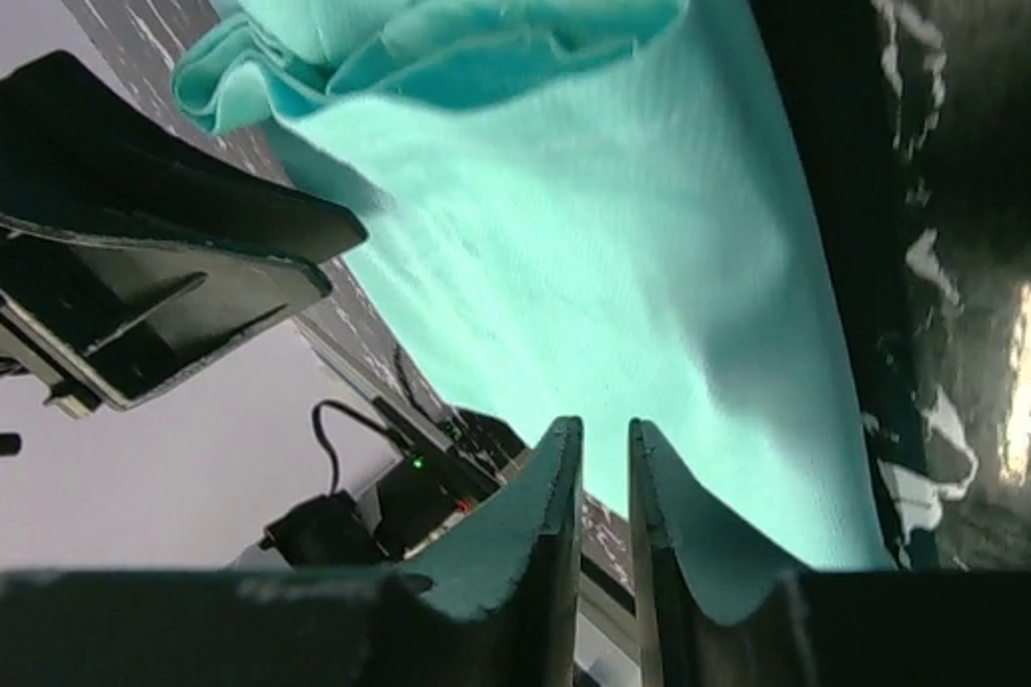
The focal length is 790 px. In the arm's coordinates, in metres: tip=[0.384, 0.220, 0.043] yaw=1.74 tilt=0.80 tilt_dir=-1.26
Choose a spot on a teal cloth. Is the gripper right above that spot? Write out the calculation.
Teal cloth: at (491, 45)
Spot straight below the gripper: (679, 363)
Error right in the picture ≈ -0.044 m
Error up in the picture ≈ 0.054 m
Picture right, in the arm's axes = (cos(yaw), sin(yaw)) = (cos(1.74), sin(1.74)) = (-0.168, 0.986)
Picture up, in the arm's axes = (-sin(yaw), cos(yaw)) = (-0.986, -0.168)
Move = error right · picture right + error up · picture up = -0.044 · (-0.168, 0.986) + 0.054 · (-0.986, -0.168) = (-0.046, -0.052) m
New position = tip + move = (0.384, 0.220) + (-0.046, -0.052) = (0.338, 0.168) m
Length of the move = √((-0.046)² + (-0.052)²) = 0.069 m
Lined up (within 0.02 m)? 0.069 ≥ 0.02, so no
